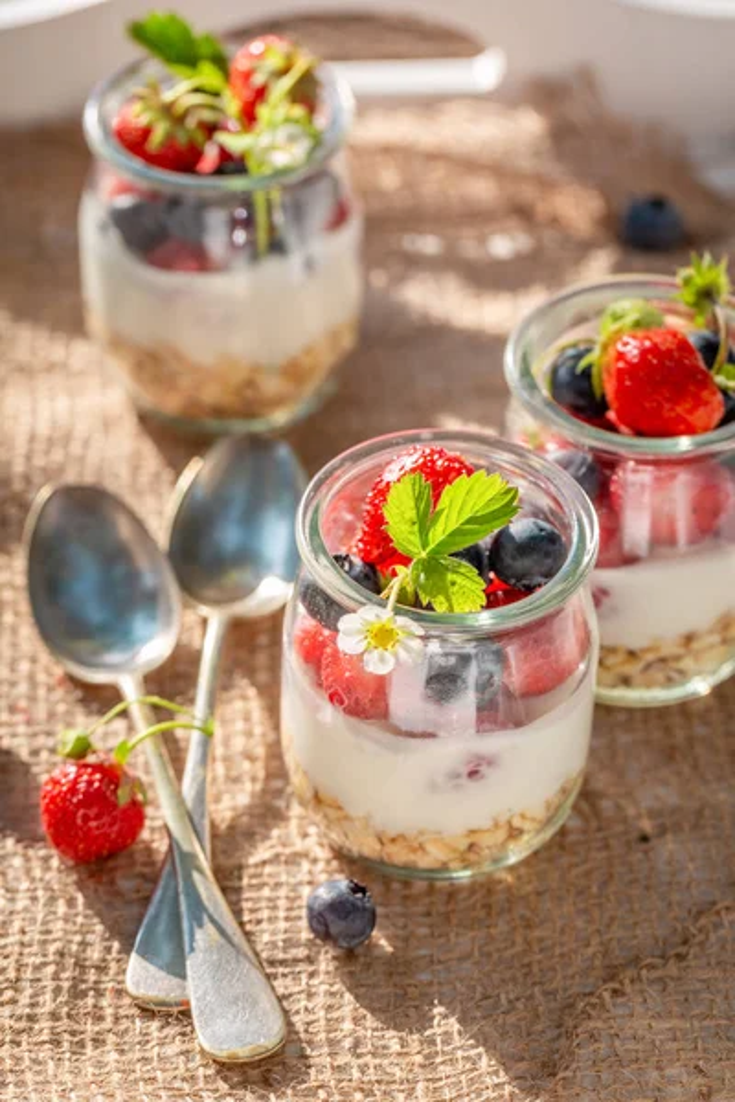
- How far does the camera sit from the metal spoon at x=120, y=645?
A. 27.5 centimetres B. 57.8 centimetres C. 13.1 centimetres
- B.
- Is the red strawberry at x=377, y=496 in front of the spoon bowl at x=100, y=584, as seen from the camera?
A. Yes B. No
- A.
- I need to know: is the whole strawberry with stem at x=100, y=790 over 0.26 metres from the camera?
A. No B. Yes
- B.
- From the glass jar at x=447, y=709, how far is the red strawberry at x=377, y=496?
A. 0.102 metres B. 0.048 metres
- B.
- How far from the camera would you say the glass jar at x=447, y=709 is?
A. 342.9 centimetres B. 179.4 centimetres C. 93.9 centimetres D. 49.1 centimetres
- D.
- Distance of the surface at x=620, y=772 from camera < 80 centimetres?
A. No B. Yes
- B.
